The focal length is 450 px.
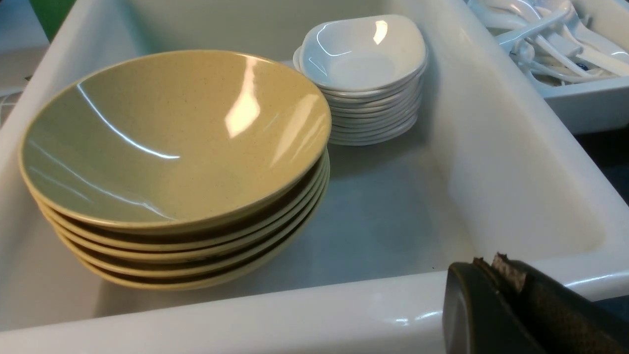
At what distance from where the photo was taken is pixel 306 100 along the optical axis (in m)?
0.38

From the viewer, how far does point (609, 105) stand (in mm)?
433

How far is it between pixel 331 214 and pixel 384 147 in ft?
0.37

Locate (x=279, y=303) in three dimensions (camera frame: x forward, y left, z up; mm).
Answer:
(223, 17, -63)

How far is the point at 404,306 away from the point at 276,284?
191 mm

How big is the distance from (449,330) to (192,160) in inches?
13.87

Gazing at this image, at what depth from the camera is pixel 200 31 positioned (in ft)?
1.97

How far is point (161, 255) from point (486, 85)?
27.2 centimetres

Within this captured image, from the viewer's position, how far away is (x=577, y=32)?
537mm

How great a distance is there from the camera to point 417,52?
0.46m

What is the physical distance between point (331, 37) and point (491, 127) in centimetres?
21.7

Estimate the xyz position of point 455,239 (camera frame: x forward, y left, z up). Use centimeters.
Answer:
(41.0, -12.9, -5.7)

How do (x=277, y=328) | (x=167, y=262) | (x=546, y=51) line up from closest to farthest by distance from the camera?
(x=277, y=328) < (x=167, y=262) < (x=546, y=51)

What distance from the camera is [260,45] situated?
2.053 feet

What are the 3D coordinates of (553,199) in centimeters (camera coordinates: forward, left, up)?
(28.0, -14.8, -1.4)

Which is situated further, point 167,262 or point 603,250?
point 167,262

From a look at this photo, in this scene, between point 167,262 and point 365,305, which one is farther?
point 167,262

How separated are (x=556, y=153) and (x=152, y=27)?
509 millimetres

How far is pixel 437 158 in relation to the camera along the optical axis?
472 mm

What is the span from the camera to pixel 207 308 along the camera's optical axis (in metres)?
0.23

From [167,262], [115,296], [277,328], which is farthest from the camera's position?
[115,296]

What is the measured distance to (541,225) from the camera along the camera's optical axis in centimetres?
29.5

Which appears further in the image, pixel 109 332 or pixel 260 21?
pixel 260 21
